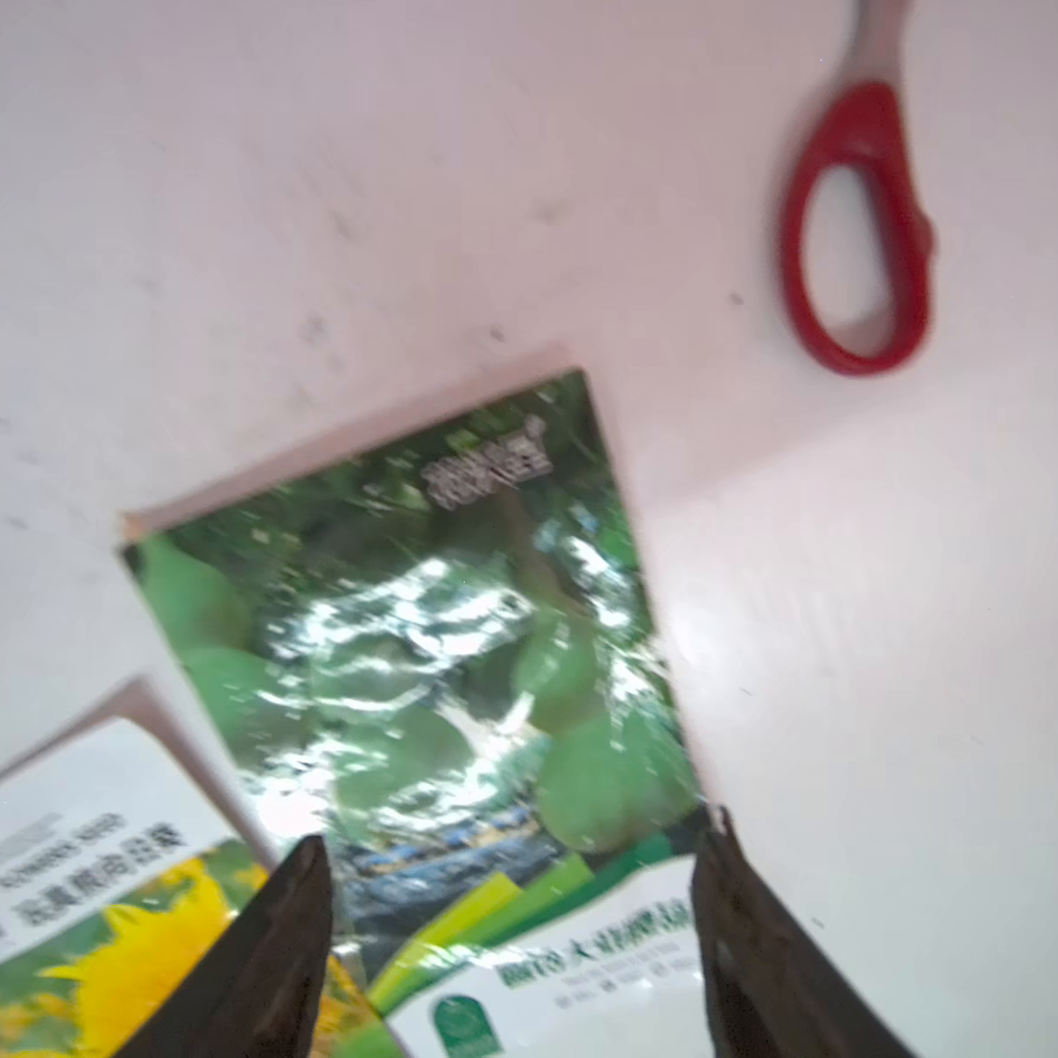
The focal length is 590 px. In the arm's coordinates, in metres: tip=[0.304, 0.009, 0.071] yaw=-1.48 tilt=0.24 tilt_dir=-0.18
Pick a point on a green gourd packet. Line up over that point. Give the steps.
Green gourd packet: at (433, 642)
Spot straight below the gripper: (508, 675)
Error right in the picture ≈ -0.020 m
Error up in the picture ≈ 0.009 m
Picture right, in the arm's axes = (cos(yaw), sin(yaw)) = (cos(-1.48), sin(-1.48)) = (0.091, -0.996)
Picture up, in the arm's axes = (-sin(yaw), cos(yaw)) = (0.996, 0.091)
Move = error right · picture right + error up · picture up = -0.020 · (0.091, -0.996) + 0.009 · (0.996, 0.091) = (0.007, 0.021) m
Target = tip + move = (0.304, 0.009) + (0.007, 0.021) = (0.311, 0.030) m
Distance to move = √(0.007² + 0.021²) = 0.022 m
Already lined up (within 0.02 m)? 0.022 ≥ 0.02, so no
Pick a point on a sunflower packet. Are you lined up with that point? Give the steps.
Sunflower packet: at (93, 915)
Spot straight below the gripper: (508, 675)
Error right in the picture ≈ -0.119 m
Error up in the picture ≈ -0.069 m
Picture right, in the arm's axes = (cos(yaw), sin(yaw)) = (cos(-1.48), sin(-1.48)) = (0.091, -0.996)
Picture up, in the arm's axes = (-sin(yaw), cos(yaw)) = (0.996, 0.091)
Move = error right · picture right + error up · picture up = -0.119 · (0.091, -0.996) + (-0.069) · (0.996, 0.091) = (-0.080, 0.112) m
Target = tip + move = (0.304, 0.009) + (-0.080, 0.112) = (0.224, 0.121) m
Distance to move = √((-0.080)² + 0.112²) = 0.138 m
Lined up (within 0.02 m)? 0.138 ≥ 0.02, so no
